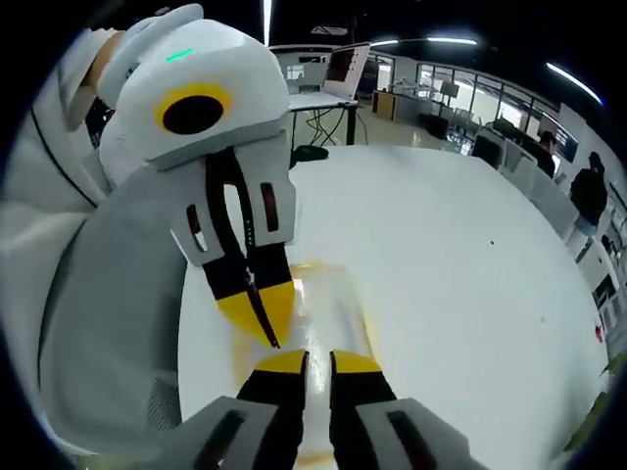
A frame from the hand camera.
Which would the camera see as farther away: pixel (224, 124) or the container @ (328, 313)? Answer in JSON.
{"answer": "container @ (328, 313)"}

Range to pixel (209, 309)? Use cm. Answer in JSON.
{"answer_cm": 24.5}

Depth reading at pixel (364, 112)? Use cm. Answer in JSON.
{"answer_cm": 466.5}

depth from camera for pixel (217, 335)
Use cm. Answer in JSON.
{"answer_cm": 22.2}

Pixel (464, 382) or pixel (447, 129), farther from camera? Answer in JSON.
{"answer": "pixel (447, 129)"}

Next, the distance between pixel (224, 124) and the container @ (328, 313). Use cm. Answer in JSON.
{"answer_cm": 22.5}

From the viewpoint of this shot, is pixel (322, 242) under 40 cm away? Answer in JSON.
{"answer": true}

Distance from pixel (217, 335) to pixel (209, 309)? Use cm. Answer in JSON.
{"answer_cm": 4.0}

